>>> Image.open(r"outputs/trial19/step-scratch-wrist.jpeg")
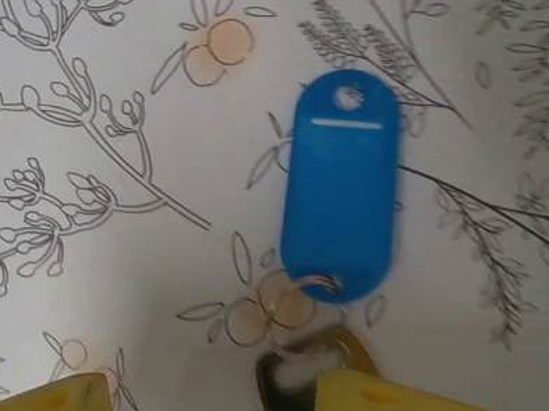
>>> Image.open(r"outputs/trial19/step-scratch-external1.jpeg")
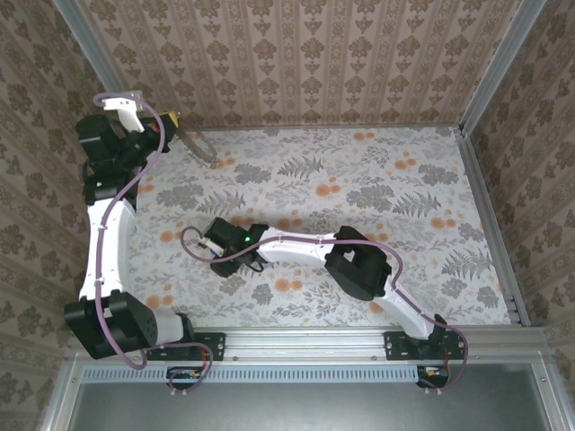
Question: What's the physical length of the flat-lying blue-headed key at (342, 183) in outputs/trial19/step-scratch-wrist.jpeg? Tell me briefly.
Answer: I'd guess 0.050 metres.

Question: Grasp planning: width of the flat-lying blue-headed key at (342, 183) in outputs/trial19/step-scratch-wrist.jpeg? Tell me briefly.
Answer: Approximately 0.023 metres.

